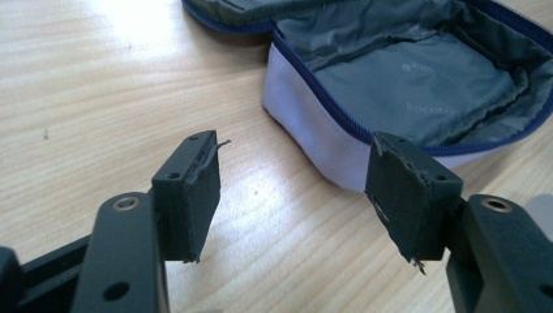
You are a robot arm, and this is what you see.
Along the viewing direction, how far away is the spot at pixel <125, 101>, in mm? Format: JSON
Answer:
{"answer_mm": 164}
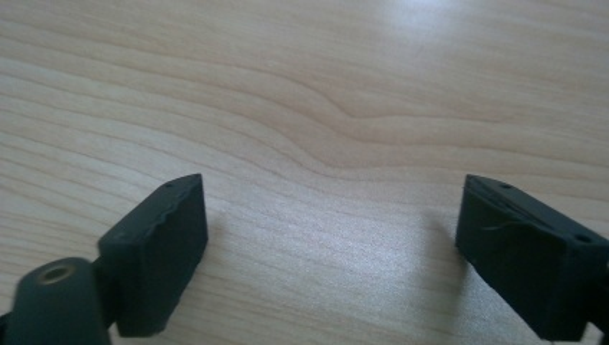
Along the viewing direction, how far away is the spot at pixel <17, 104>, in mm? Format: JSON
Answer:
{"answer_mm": 128}
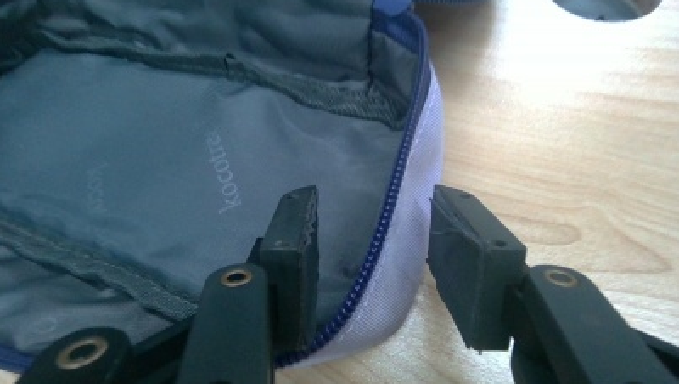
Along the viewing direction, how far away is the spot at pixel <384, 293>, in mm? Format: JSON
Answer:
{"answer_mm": 81}
